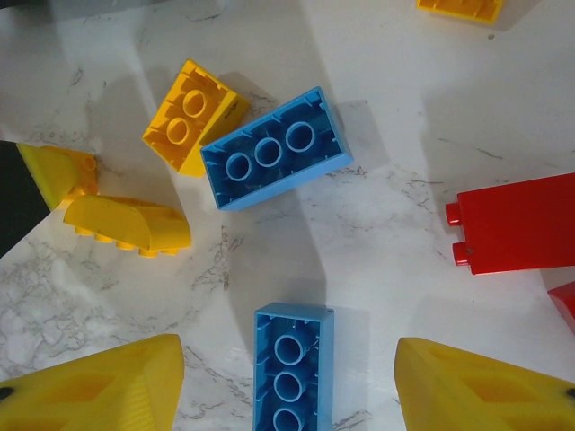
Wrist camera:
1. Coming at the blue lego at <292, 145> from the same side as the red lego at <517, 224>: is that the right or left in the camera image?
right
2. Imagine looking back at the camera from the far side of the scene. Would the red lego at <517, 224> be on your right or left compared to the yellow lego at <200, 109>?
left
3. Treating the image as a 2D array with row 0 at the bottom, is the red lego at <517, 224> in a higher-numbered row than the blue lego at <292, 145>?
no
